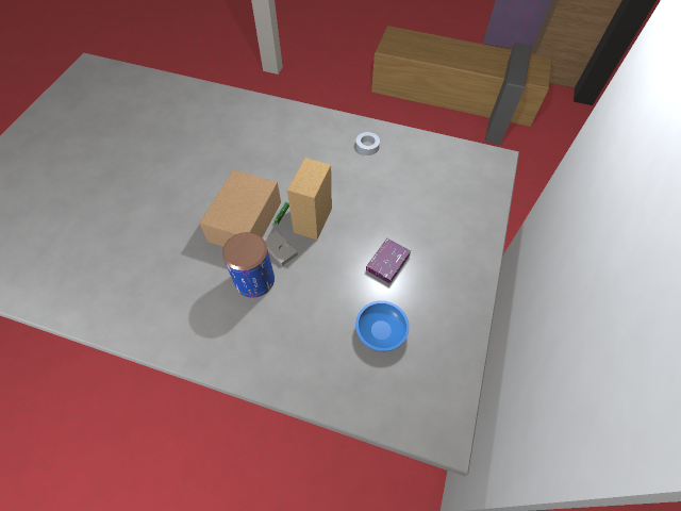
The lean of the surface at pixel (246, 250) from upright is 90°.
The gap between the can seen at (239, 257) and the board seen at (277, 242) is 2.0 cm.
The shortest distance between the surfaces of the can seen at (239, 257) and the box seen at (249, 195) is 1.7 cm.
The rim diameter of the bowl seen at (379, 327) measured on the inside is 8.2 cm.
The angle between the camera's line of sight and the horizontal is 59°.
